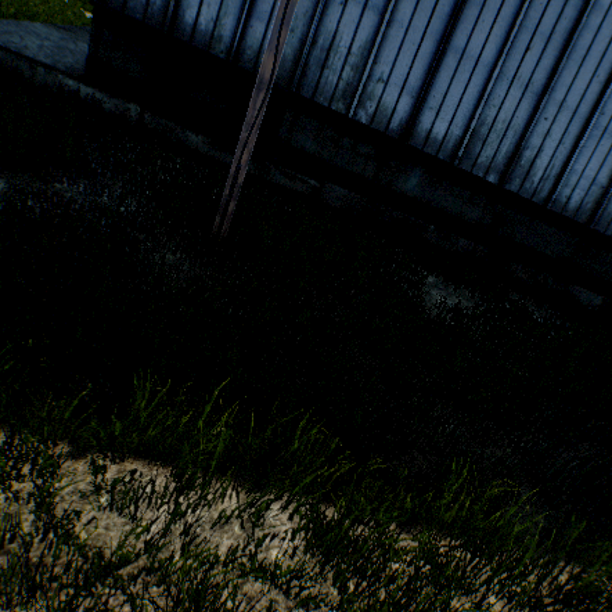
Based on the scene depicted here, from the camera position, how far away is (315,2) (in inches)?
389

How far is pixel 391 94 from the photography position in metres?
10.5

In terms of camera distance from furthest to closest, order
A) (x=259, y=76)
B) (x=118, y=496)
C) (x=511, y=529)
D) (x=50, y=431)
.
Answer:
(x=259, y=76) → (x=511, y=529) → (x=50, y=431) → (x=118, y=496)

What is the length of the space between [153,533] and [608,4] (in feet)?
45.4

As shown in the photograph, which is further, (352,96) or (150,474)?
(352,96)

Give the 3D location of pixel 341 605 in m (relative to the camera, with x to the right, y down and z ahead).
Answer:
(0.27, 2.15, 3.14)

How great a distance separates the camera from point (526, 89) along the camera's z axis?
1053 centimetres

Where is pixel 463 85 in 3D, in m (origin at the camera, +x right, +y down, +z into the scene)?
(3.85, -5.32, 10.46)

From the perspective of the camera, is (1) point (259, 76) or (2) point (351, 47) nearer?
(1) point (259, 76)

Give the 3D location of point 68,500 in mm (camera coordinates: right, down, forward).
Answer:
(-1662, 1386, 3288)

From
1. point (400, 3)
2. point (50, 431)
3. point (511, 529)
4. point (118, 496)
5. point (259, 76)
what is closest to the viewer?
point (118, 496)

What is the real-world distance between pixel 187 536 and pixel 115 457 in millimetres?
894

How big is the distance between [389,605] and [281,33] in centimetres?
607

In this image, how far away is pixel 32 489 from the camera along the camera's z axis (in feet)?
10.7

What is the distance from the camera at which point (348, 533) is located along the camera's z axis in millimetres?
3509

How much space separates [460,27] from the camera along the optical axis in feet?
33.1

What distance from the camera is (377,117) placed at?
10.6 meters

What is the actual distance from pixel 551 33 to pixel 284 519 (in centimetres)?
1213

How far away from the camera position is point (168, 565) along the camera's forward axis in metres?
2.90

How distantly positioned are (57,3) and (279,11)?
1870 centimetres

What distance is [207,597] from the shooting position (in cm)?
304

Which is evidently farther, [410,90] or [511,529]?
[410,90]

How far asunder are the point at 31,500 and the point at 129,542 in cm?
76
